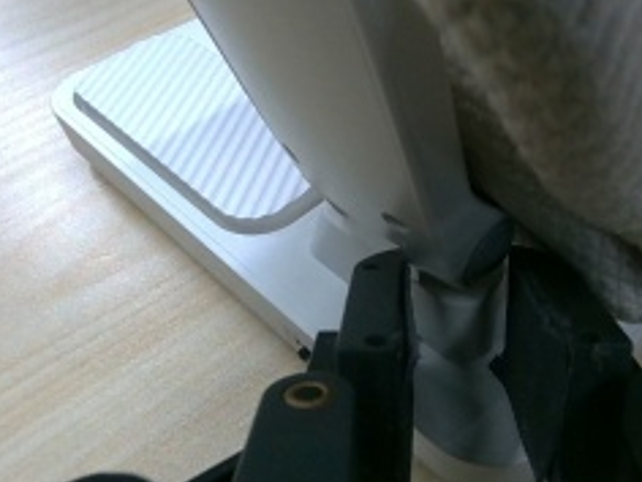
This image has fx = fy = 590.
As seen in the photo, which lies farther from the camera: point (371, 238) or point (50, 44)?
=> point (50, 44)
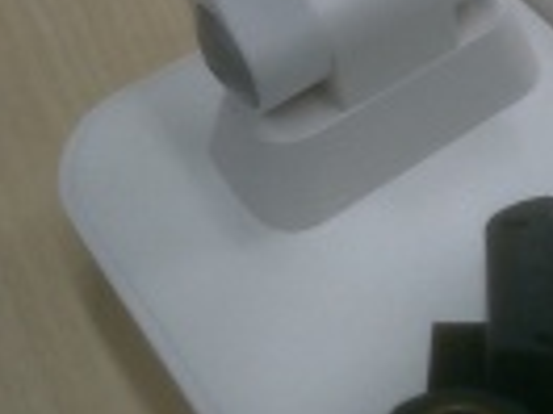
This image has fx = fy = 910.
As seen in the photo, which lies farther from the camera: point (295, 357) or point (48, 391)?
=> point (48, 391)
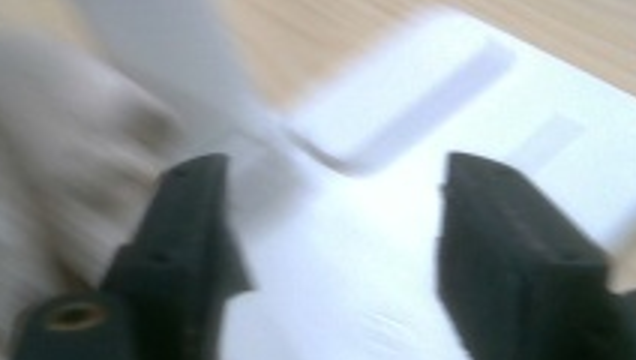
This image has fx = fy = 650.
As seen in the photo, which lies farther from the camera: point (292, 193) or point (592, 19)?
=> point (592, 19)
